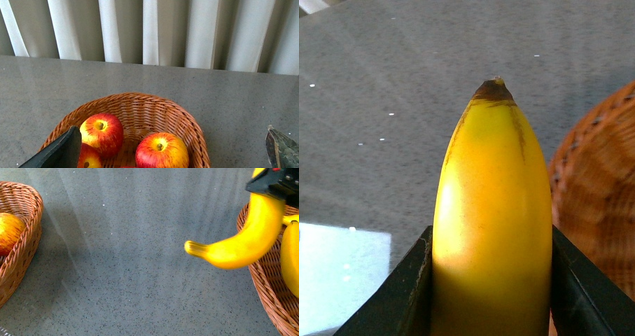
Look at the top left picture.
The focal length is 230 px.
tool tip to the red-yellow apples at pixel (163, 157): 200 millimetres
